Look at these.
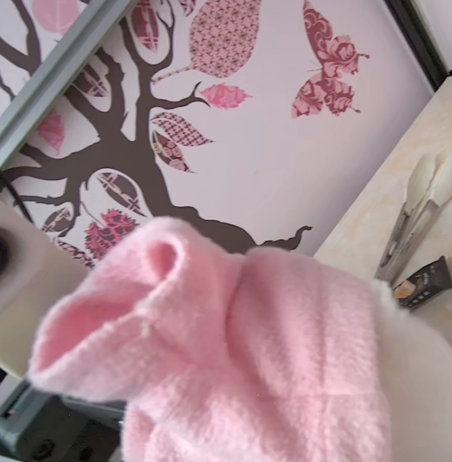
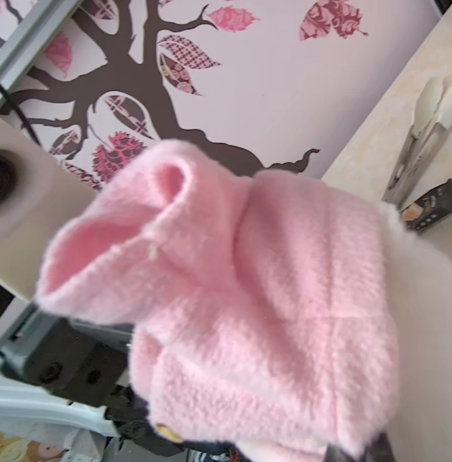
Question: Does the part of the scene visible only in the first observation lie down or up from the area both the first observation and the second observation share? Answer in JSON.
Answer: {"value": "up"}

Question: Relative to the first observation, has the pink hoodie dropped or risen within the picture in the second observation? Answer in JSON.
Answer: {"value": "risen"}

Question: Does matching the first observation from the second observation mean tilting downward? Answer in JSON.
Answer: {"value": "no"}

